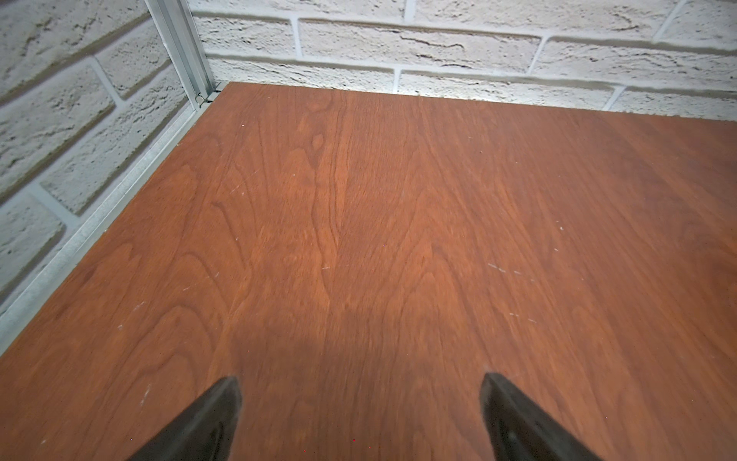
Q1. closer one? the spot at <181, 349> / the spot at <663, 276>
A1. The spot at <181, 349>

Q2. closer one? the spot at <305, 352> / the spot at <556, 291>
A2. The spot at <305, 352>

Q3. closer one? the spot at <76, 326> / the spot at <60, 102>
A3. The spot at <76, 326>

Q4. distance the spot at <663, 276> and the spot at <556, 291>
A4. About 95 millimeters

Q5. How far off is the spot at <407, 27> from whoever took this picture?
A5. About 334 millimeters

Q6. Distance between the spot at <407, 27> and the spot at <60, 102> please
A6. About 369 millimeters

